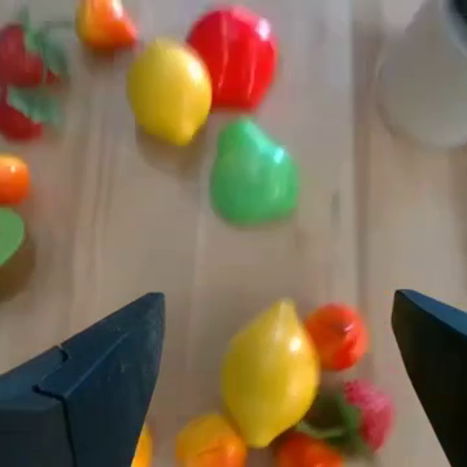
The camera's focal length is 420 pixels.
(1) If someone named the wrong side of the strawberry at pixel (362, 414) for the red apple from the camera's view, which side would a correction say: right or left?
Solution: left
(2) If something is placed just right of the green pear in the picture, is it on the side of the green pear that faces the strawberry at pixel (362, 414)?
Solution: yes
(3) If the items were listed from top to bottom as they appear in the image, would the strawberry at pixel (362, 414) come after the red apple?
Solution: yes
